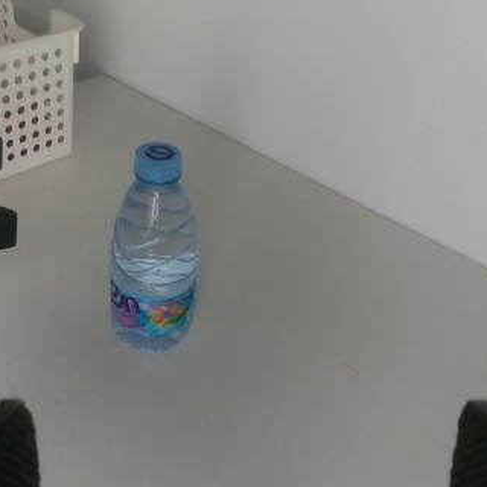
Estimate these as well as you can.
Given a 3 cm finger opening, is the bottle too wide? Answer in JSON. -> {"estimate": true}
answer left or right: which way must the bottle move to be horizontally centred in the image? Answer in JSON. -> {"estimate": "right"}
